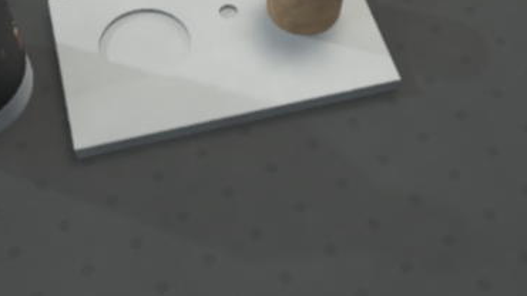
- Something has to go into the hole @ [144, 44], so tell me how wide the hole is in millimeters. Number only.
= 47
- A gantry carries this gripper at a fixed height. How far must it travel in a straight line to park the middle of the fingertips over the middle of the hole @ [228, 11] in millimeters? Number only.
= 229
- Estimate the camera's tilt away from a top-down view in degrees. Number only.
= 29
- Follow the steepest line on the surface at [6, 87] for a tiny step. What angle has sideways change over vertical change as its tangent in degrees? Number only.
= 0
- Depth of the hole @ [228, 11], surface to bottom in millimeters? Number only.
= 4
